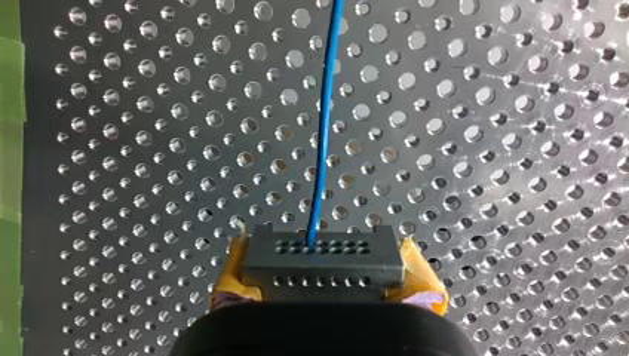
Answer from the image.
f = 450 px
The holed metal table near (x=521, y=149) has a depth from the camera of 23.7 centimetres.
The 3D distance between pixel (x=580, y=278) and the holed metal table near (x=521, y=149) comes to 8.7 centimetres.
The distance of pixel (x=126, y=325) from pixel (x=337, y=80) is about 21.9 centimetres.
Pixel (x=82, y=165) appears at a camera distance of 27.1 centimetres.
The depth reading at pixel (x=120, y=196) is 27.5 centimetres.
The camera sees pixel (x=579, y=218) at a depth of 24.6 centimetres.
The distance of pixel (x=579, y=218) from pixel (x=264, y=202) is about 17.6 centimetres.
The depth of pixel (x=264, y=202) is 26.5 centimetres.
